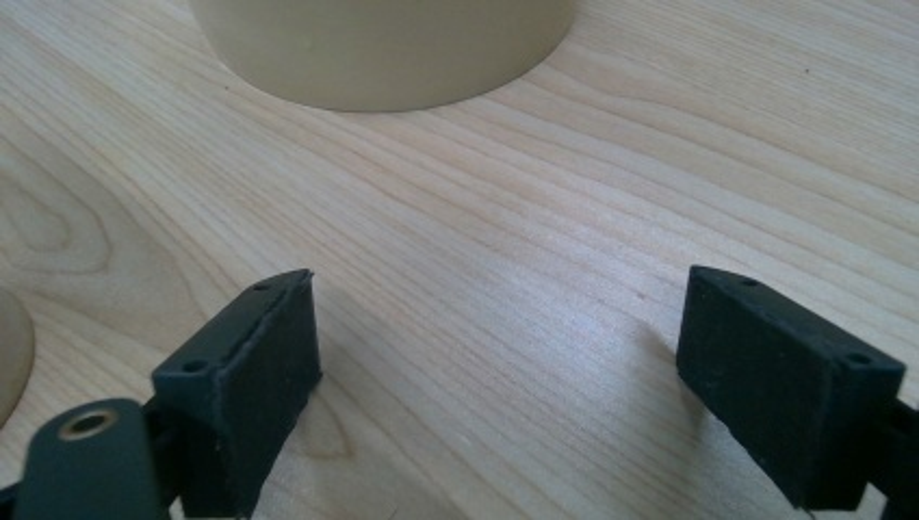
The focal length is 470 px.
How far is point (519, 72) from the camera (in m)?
0.14
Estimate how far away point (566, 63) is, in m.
0.15
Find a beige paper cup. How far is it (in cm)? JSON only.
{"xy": [343, 55], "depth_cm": 11.9}
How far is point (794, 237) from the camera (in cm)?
11.6
